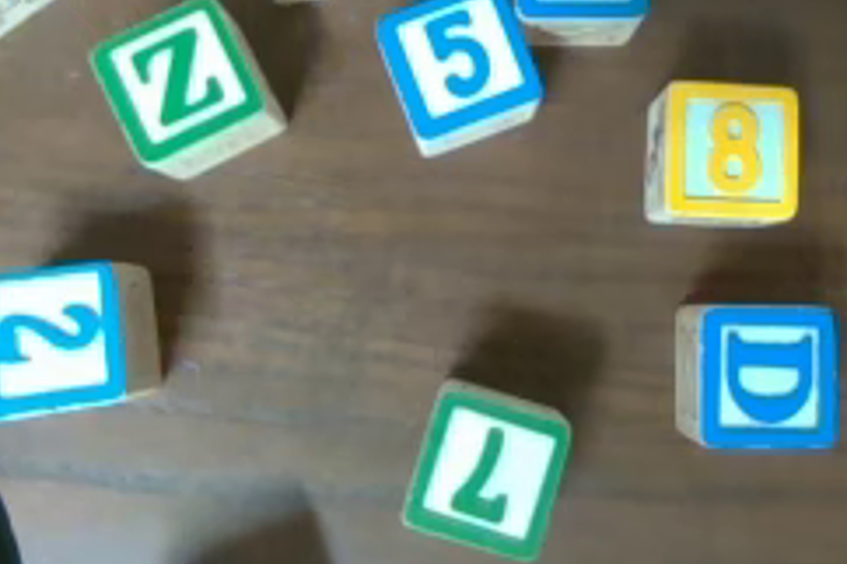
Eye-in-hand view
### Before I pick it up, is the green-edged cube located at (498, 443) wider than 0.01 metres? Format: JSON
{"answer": true}

